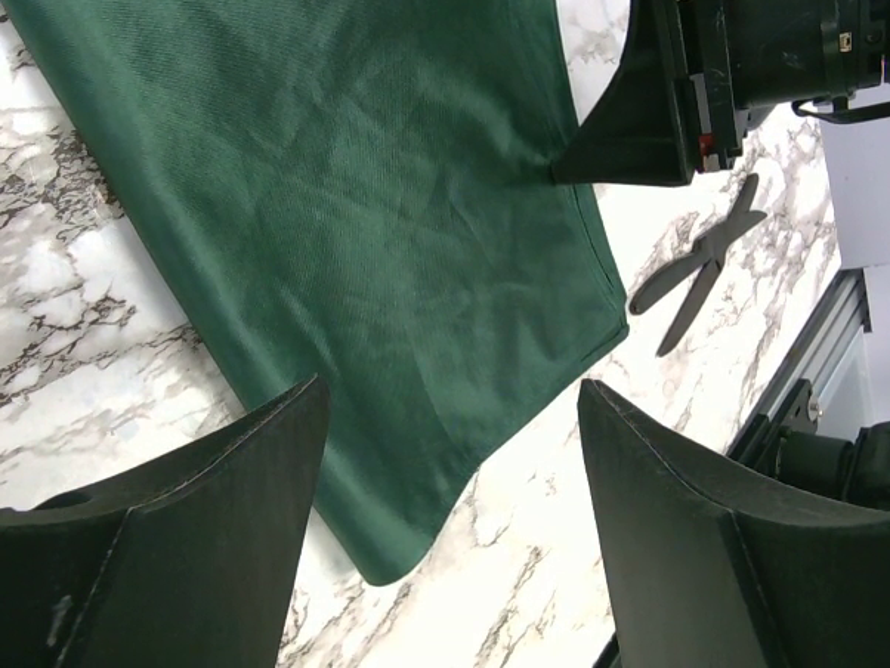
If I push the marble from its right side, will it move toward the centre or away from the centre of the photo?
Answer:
away from the centre
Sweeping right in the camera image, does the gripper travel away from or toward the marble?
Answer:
away from
